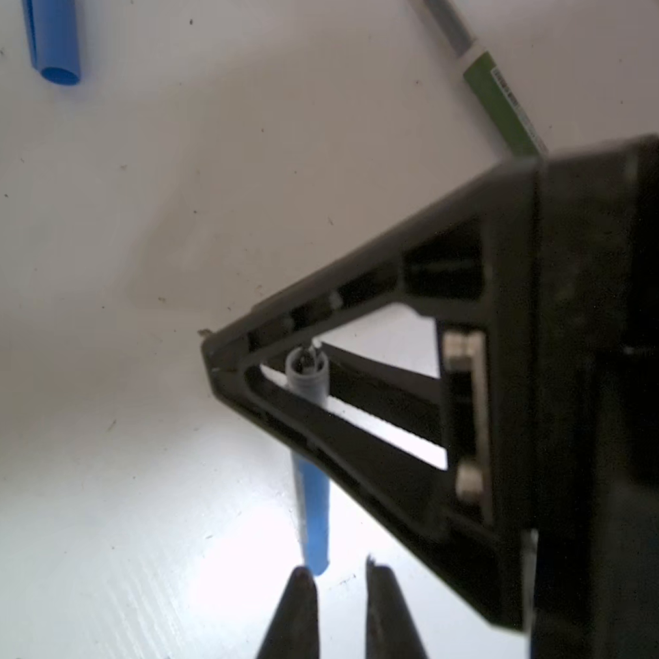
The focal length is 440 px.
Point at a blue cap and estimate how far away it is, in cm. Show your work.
Pixel: (50, 21)
Edge pixels: (25, 21), (76, 17)
Size in the image = sqrt((76 - 25)^2 + (21 - 17)^2) = 51 px
Actual size ≈ 1.7 cm
Distance from the camera = focal length * actual size / size in the image = 440 * 1.7 / 51 = 14.7 cm
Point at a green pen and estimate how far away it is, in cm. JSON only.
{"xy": [499, 99], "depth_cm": 17.5}
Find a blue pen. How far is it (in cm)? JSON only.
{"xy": [310, 516], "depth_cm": 17.5}
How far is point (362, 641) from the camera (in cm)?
18.8
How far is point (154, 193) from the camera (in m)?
0.167
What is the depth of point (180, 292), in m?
0.170
